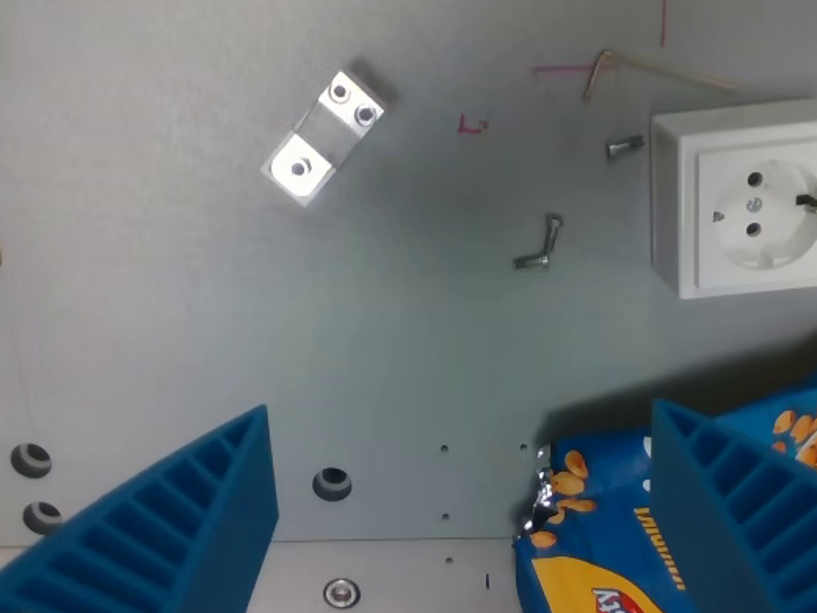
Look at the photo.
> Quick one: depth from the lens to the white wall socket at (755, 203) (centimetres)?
The depth is 36.7 centimetres.
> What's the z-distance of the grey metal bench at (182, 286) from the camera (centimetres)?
The camera is 42.3 centimetres from the grey metal bench at (182, 286).
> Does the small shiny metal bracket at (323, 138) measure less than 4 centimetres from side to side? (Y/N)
Y
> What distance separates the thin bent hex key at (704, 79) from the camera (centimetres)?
Close to 39.0 centimetres.
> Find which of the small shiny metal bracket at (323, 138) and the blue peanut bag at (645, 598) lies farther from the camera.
The more distant is the blue peanut bag.
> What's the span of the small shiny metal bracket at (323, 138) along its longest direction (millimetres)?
Somewhere around 54 millimetres.
